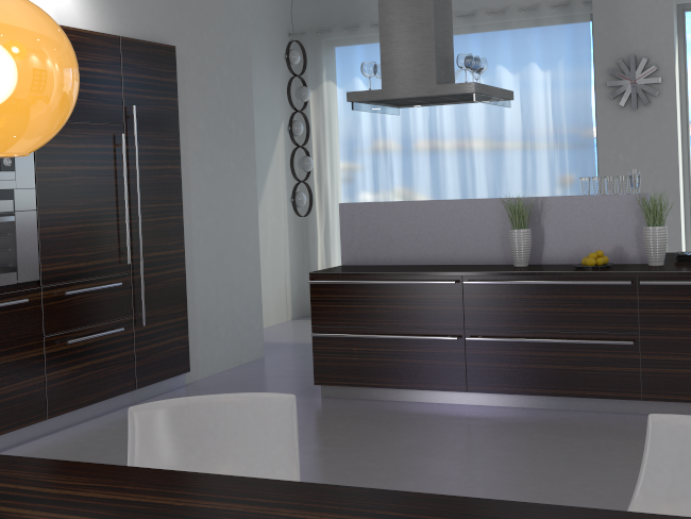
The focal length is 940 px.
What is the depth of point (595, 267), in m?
5.897
